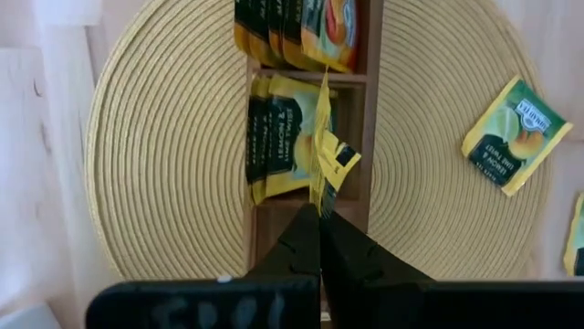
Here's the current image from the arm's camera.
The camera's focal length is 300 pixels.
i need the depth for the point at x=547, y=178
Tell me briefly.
9.9 inches, roughly.

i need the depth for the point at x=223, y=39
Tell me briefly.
8.3 inches, roughly.

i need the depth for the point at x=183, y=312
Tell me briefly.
1.4 inches, roughly.

